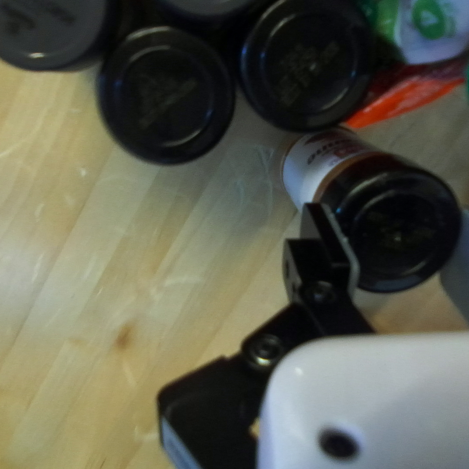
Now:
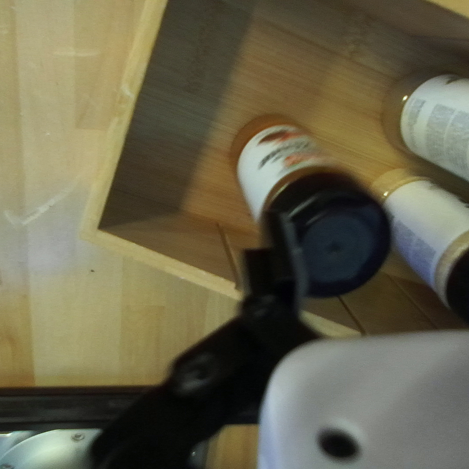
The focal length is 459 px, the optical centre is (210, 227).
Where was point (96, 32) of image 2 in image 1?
hidden
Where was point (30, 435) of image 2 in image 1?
out of view
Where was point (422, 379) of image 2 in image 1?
on the gripper
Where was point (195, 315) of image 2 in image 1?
out of view
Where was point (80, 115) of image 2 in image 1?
hidden
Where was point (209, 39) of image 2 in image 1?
hidden
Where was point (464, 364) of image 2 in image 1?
on the gripper
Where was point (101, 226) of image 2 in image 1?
out of view
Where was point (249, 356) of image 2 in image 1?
on the gripper
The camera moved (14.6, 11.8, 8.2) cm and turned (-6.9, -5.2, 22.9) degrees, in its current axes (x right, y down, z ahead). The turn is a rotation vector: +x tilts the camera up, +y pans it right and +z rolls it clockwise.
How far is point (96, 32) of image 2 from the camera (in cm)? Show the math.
Same point in image 1: hidden, so can't triangulate
Depth: about 22.9 cm
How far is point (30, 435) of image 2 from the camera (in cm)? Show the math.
Same point in image 1: out of view, so can't triangulate
Depth: about 31.8 cm
